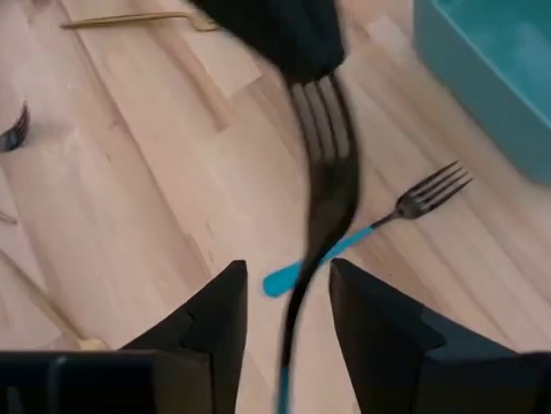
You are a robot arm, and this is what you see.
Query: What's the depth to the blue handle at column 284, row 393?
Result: 27.4 centimetres
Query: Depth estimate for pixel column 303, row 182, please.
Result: 31.2 centimetres
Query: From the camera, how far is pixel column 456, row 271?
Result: 27.7 centimetres
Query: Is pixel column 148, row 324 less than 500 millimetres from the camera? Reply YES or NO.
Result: YES
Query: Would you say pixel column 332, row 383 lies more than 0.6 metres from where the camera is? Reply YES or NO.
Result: NO
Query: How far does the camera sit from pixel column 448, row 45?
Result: 26.0 centimetres
